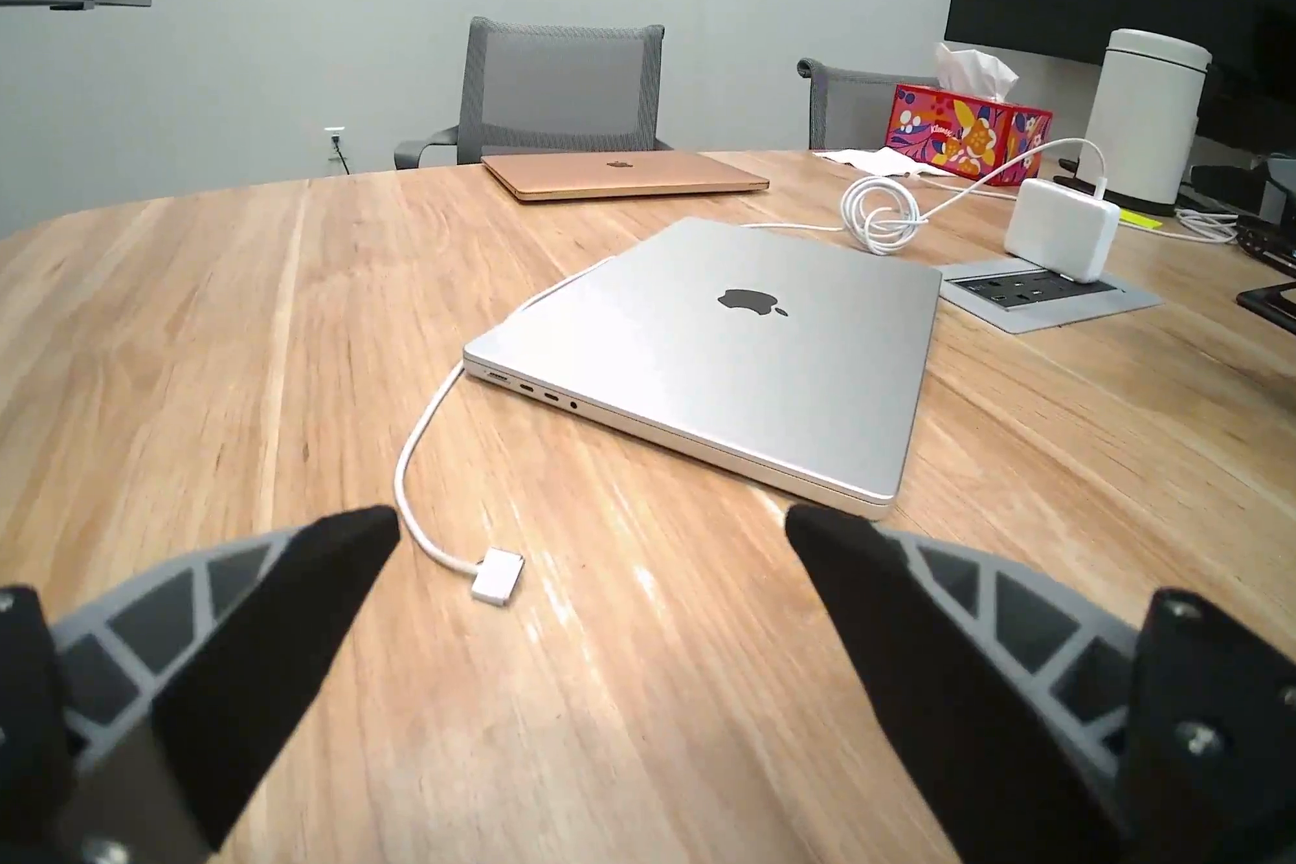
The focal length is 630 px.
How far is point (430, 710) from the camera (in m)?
0.175
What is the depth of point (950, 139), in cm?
93.7
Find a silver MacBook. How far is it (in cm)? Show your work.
Pixel: (765, 356)
Edges: (554, 293), (918, 397)
Size in pixels = √((918 - 554)² + (397 - 293)²) = 379 px
Real size ≈ 21.7 cm
Depth = focal length · real size / size in pixels = 630 · 21.7 / 379 = 36.1 cm
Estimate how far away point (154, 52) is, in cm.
183.9
